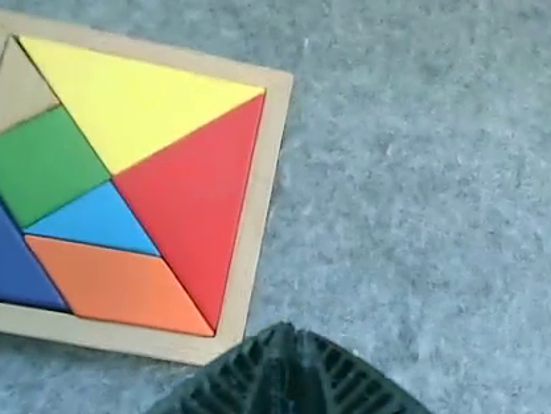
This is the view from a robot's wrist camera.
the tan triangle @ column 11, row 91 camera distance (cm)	23.7
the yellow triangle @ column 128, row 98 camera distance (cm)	23.8
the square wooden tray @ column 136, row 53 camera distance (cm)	24.5
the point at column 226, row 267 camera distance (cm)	21.9
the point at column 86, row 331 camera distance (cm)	20.9
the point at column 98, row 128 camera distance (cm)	23.3
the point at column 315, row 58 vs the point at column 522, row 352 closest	point at column 522, row 352
